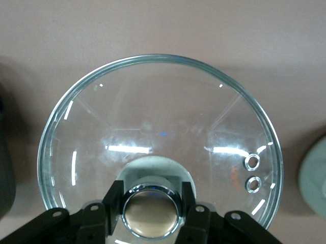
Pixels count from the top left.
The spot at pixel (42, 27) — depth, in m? ~0.383 meters
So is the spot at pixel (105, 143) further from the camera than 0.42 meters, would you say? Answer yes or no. No
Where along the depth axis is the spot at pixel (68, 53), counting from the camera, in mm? ~397 millimeters
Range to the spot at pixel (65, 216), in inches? ~4.2 inches
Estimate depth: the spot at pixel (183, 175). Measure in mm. ~173 millimeters
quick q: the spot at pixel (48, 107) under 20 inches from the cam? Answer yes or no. Yes
